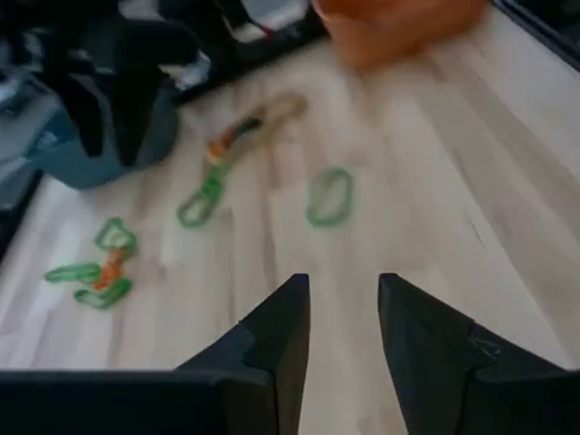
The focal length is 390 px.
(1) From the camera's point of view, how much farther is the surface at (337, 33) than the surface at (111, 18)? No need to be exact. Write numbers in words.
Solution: Nine inches
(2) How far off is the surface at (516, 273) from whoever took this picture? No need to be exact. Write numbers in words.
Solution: Ten inches
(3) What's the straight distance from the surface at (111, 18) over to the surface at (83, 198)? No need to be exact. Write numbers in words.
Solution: Sixteen inches
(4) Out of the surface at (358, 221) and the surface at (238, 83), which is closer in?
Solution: The surface at (358, 221)
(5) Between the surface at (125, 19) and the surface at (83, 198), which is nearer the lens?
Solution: The surface at (125, 19)
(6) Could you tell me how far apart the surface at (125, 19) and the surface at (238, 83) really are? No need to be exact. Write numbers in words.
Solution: Fifteen inches
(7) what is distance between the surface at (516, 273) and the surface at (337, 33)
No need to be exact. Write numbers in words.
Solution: Thirteen inches
